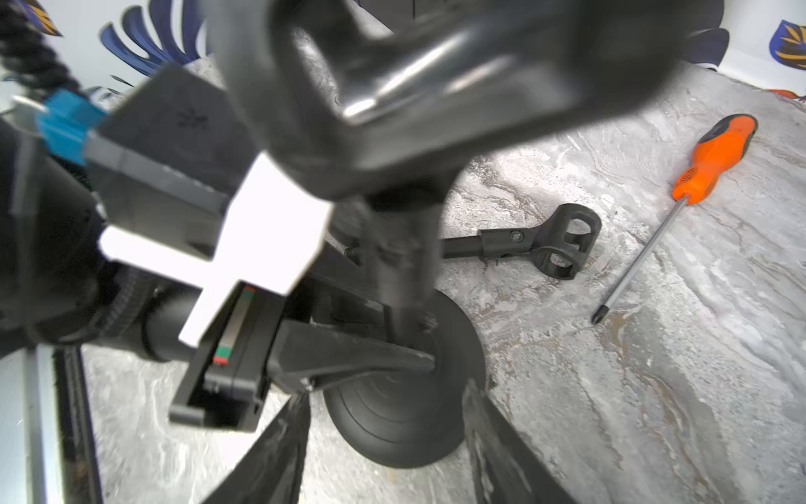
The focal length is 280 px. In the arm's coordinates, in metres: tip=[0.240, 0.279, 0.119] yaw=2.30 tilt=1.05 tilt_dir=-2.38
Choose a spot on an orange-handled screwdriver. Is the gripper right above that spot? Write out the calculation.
Orange-handled screwdriver: at (720, 149)
Spot straight below the gripper: (399, 427)
Error right in the picture ≈ 0.290 m
Error up in the picture ≈ 0.200 m
Picture right, in the arm's axes = (cos(yaw), sin(yaw)) = (cos(2.30), sin(2.30)) = (-0.666, 0.746)
Picture up, in the arm's axes = (-sin(yaw), cos(yaw)) = (-0.746, -0.666)
Move = error right × picture right + error up × picture up = 0.290 × (-0.666, 0.746) + 0.200 × (-0.746, -0.666) = (-0.342, 0.083) m
New position = tip + move = (0.240, 0.279) + (-0.342, 0.083) = (-0.102, 0.362) m
Length of the move = √((-0.342)² + 0.083²) = 0.352 m
Lined up (within 0.02 m)? 0.352 ≥ 0.02, so no
